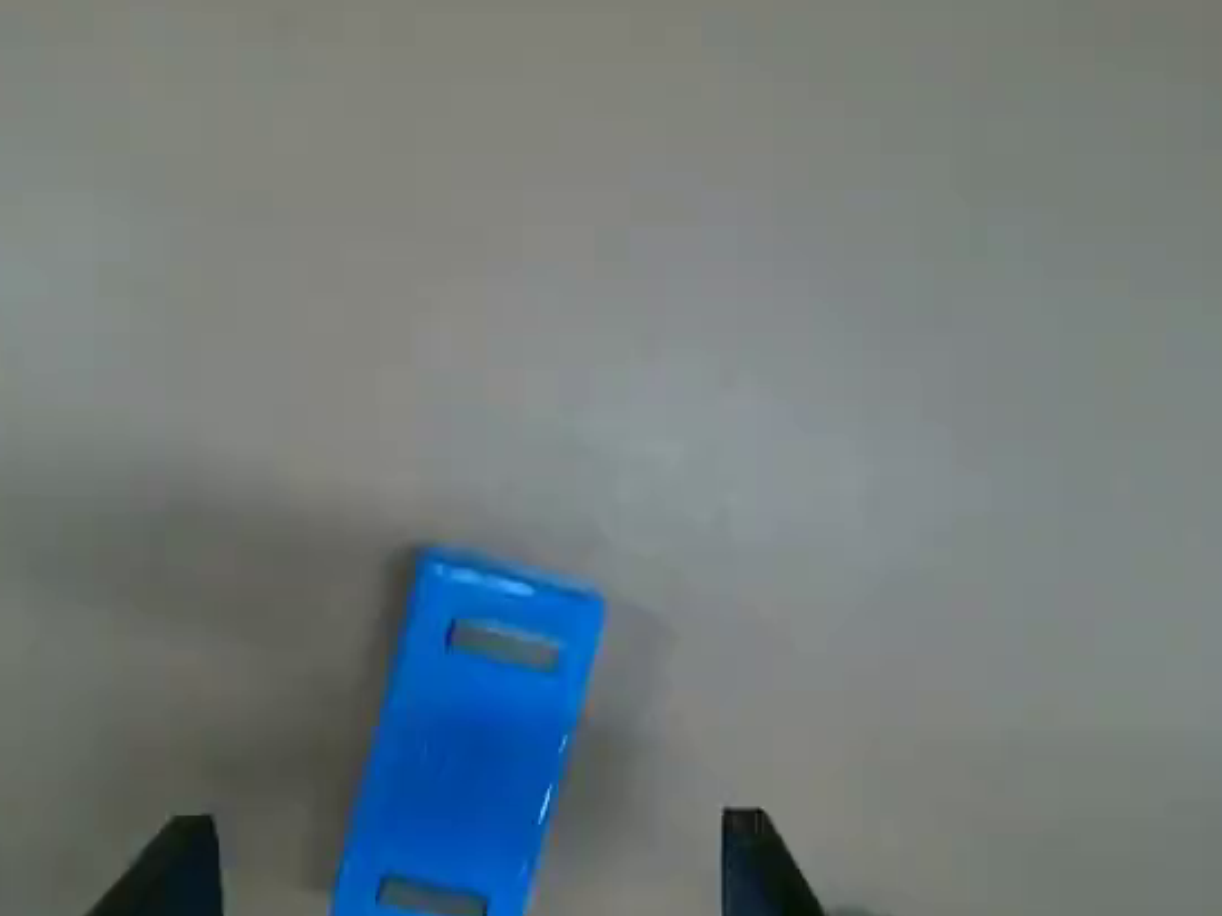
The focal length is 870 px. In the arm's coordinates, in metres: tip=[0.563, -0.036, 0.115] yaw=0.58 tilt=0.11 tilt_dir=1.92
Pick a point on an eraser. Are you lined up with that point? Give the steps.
Eraser: at (472, 758)
Going straight down, the gripper lands at: (487, 718)
Gap right in the image ≈ -0.004 m
Gap up in the image ≈ -0.011 m
Image right, in the arm's axes = (cos(yaw), sin(yaw)) = (cos(0.58), sin(0.58)) = (0.836, 0.548)
Image up, in the arm's axes = (-sin(yaw), cos(yaw)) = (-0.548, 0.836)
Move = gap right * image right + gap up * image up = -0.004 * (0.836, 0.548) + (-0.011) * (-0.548, 0.836) = (0.003, -0.011) m
Target = tip + move = (0.563, -0.036) + (0.003, -0.011) = (0.566, -0.047) m
Length of the move = sqrt(0.003^2 + (-0.011)^2) = 0.011 m
Lined up (within 0.02 m)? 0.011 < 0.02, so yes
